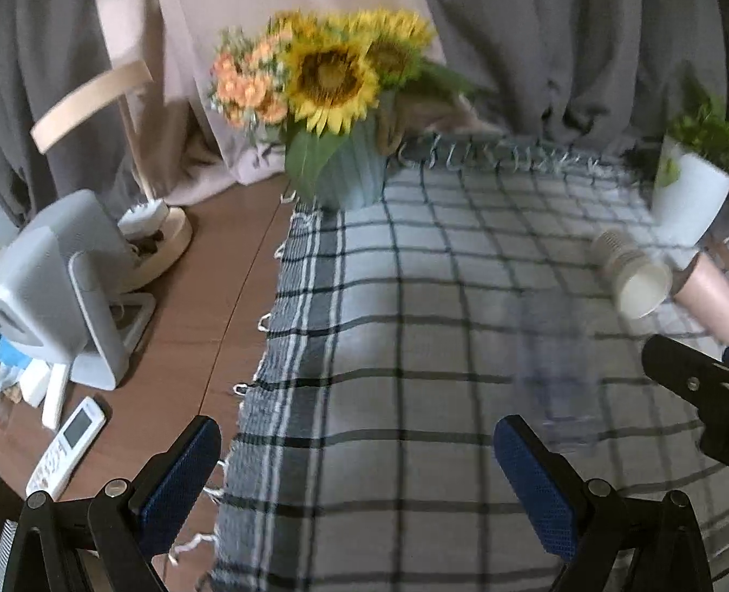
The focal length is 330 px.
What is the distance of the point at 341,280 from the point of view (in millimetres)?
342

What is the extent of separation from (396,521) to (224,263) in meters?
0.35

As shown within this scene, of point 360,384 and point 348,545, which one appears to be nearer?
point 348,545

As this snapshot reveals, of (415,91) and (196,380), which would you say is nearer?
(196,380)

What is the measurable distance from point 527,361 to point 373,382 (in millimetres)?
134

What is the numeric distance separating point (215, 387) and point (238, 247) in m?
0.21

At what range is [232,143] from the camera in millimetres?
507

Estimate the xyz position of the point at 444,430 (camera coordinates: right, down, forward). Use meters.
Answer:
(0.059, 0.098, 0.226)

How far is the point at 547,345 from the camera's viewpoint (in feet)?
0.86

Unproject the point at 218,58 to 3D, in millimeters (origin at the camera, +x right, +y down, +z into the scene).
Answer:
(-137, -233, 236)

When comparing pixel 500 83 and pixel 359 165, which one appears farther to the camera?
pixel 500 83

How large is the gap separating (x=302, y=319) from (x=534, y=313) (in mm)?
223

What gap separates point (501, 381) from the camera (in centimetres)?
24.8

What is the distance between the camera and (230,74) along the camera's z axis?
9.40 inches

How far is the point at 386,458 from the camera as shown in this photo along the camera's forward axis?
216 millimetres

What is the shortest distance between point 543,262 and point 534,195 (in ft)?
0.52

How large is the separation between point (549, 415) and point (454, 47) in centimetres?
53.1

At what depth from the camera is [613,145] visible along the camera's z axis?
0.43 metres

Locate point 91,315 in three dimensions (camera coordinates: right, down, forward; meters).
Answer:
(-0.255, 0.012, 0.233)

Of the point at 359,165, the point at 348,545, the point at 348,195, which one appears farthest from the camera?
the point at 348,195

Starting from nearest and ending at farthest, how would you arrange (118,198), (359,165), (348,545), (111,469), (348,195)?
(348,545)
(111,469)
(359,165)
(348,195)
(118,198)

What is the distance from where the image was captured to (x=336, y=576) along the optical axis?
0.16 m

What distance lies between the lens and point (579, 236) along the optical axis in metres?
0.36
